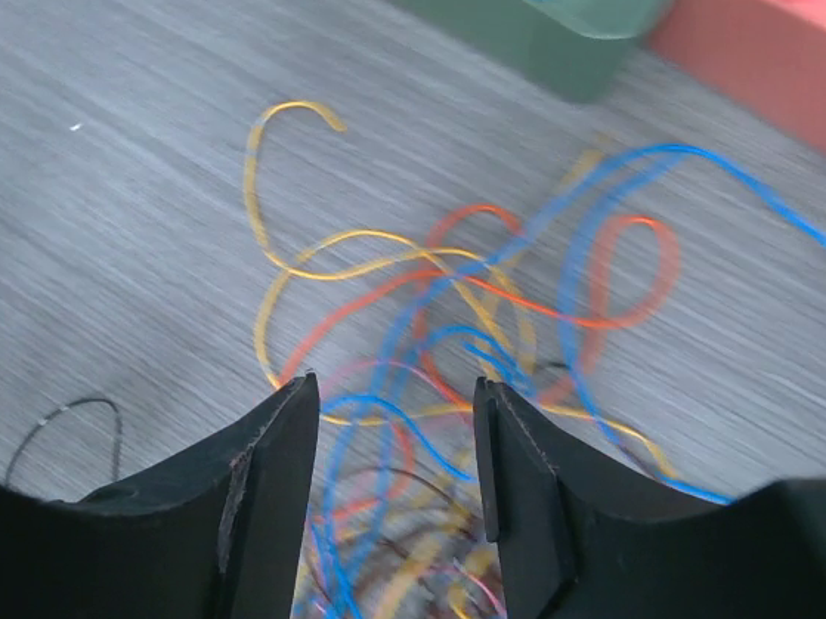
The green bin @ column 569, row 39 is on the left or the right of the end effector? right
How far should I advance the hand so its fingertips are level with the green bin? 4.1 in
